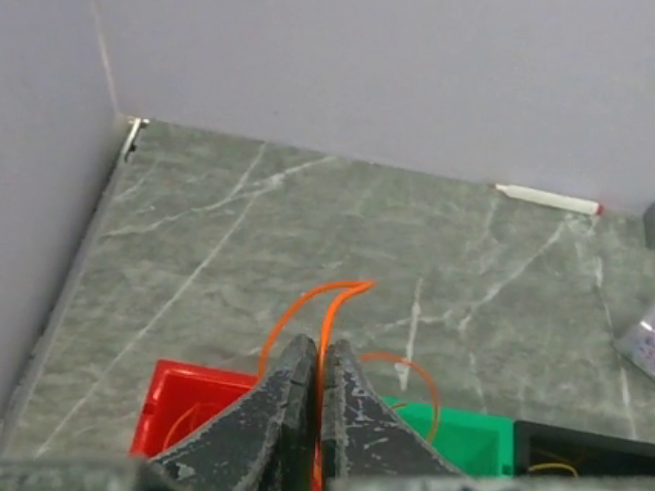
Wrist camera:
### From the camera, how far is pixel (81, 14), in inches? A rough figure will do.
About 21 inches

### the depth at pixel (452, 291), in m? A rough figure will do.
About 0.58 metres

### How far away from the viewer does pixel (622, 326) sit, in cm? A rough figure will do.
About 57 centimetres

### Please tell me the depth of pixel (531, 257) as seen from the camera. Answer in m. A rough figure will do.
About 0.60 metres

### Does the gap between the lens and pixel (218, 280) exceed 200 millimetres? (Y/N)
Y

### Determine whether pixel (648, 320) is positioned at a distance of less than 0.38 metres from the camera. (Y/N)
N

